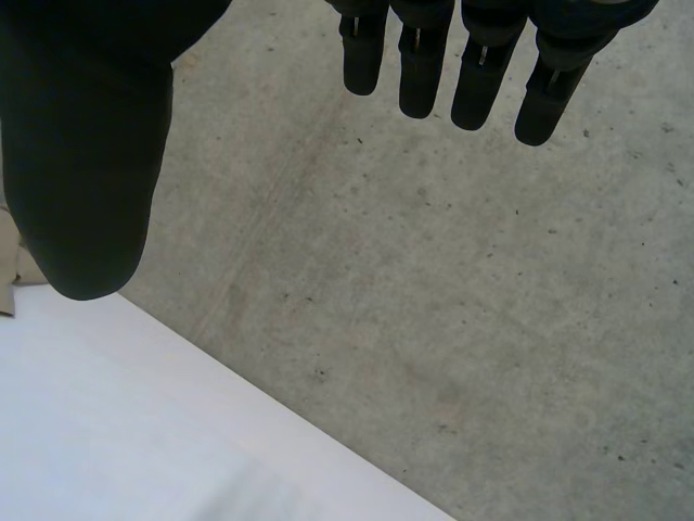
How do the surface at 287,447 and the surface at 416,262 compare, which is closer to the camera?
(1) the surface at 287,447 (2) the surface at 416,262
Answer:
1
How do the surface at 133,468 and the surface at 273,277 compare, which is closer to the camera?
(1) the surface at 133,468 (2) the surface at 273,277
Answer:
1
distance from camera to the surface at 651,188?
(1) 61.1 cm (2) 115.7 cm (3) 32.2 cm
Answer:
1
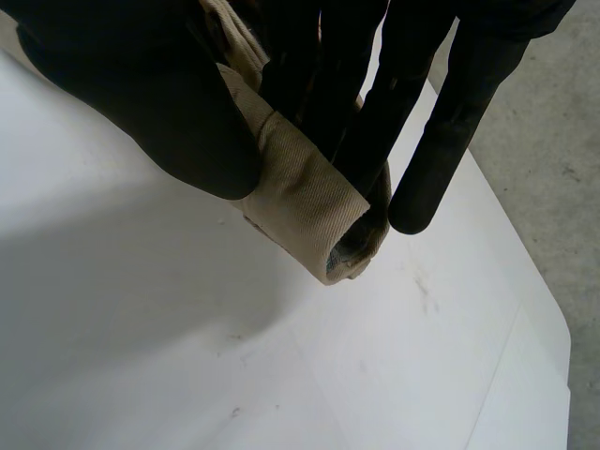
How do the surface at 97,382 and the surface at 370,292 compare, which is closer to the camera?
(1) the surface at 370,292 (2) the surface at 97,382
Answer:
2
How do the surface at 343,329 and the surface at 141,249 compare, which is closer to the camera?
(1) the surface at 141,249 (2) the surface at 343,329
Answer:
1
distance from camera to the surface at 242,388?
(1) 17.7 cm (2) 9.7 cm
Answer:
1
